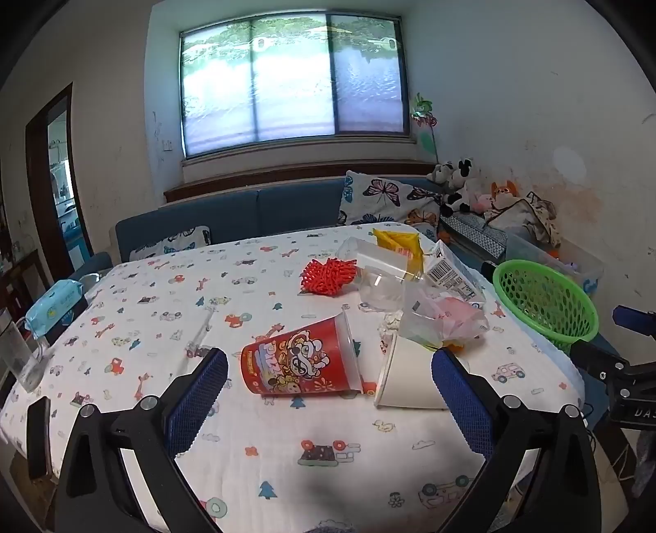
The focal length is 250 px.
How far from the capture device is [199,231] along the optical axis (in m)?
1.32

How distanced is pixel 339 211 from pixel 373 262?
1.00 m

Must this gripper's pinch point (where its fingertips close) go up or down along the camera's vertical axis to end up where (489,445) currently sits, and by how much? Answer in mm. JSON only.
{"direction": "down", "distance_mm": 17}

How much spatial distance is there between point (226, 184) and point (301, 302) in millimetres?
1489

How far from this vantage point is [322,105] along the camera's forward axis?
1.81m

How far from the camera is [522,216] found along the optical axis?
2.955 ft

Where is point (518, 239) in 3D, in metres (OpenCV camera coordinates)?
(0.742, -0.152, 0.765)

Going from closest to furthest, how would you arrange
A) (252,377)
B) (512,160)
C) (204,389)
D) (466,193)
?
(204,389) < (252,377) < (512,160) < (466,193)

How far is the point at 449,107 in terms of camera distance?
132.3 centimetres

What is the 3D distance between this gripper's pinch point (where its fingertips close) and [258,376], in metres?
0.14

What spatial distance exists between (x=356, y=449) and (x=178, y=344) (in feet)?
0.98

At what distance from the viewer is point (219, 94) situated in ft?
5.30

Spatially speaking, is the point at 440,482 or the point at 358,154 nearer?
the point at 440,482

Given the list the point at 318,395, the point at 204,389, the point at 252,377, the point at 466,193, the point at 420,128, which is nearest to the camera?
the point at 204,389

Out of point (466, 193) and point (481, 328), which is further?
point (466, 193)

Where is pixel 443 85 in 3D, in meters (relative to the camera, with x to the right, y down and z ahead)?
(0.848, -1.412, 1.296)

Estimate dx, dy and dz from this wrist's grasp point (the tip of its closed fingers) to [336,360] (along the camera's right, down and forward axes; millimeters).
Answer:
(9, 38, 87)

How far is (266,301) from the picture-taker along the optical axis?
16.76 inches

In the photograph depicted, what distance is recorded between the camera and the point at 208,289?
47.7cm

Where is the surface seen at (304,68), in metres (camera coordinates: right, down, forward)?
(-0.204, -1.828, 1.619)

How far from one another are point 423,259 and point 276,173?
4.854 feet

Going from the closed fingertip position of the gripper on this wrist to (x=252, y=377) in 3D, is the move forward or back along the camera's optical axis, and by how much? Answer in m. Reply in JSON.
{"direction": "forward", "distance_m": 0.102}

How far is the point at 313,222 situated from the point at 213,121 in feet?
4.67

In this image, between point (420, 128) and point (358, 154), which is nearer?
point (420, 128)

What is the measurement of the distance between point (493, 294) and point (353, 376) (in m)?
0.33

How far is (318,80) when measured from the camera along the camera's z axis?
5.563 ft

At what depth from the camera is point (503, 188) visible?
1.05 metres
